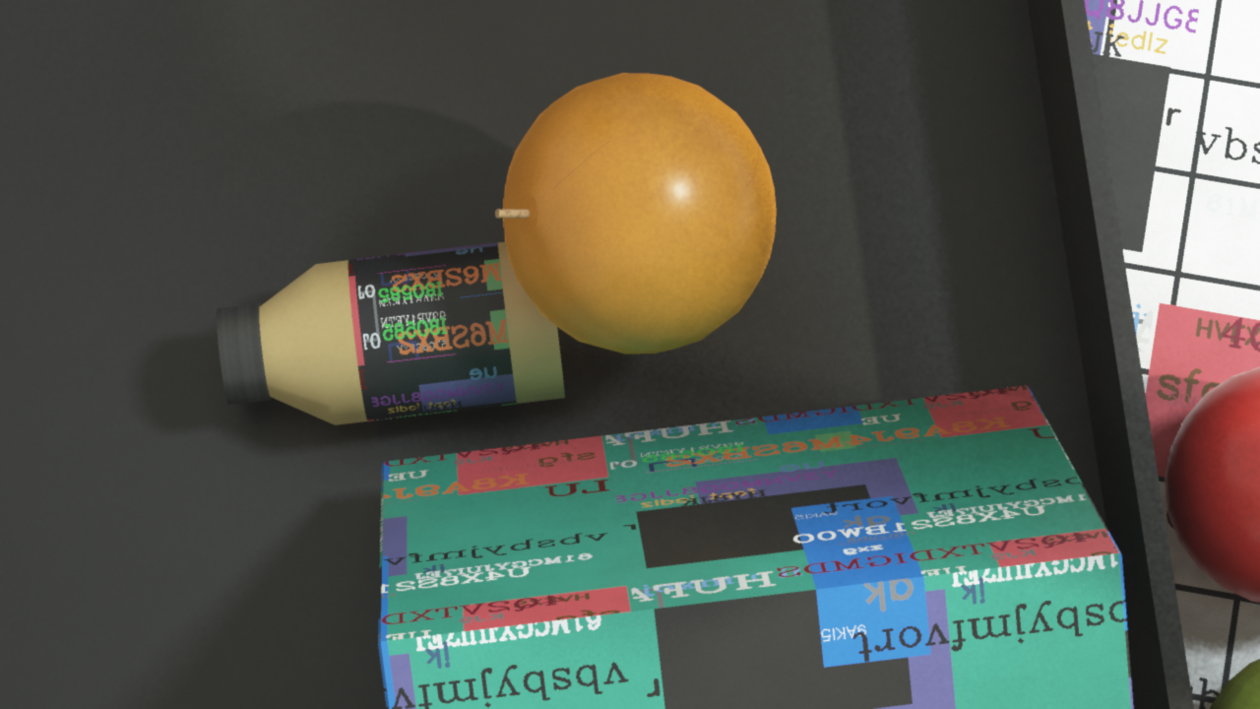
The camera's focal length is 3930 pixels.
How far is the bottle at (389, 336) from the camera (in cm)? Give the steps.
Actual span ≈ 10.1 cm
Endpoints: (219, 357), (546, 318)
Span in pixels = √((546 - 219)² + (357 - 318)²) = 329 px
Depth = focal length × actual span / span in pixels = 3930 × 10.1 / 329 = 120.6 cm
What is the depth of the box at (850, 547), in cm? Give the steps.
Actual span ≈ 21.2 cm
Endpoints: (380, 547), (1116, 547)
Span in pixels = 1116 - 380 = 736 px
Depth = focal length × actual span / span in pixels = 3930 × 21.2 / 736 = 113.2 cm
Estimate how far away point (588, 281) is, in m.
1.134
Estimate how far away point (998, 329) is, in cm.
123.9
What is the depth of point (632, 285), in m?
1.132
